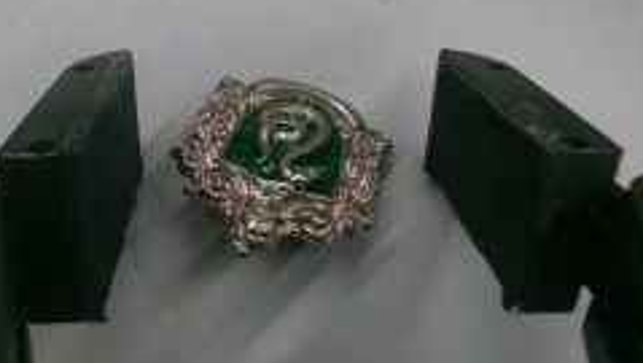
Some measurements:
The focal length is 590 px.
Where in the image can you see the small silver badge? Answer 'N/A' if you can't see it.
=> 278,165
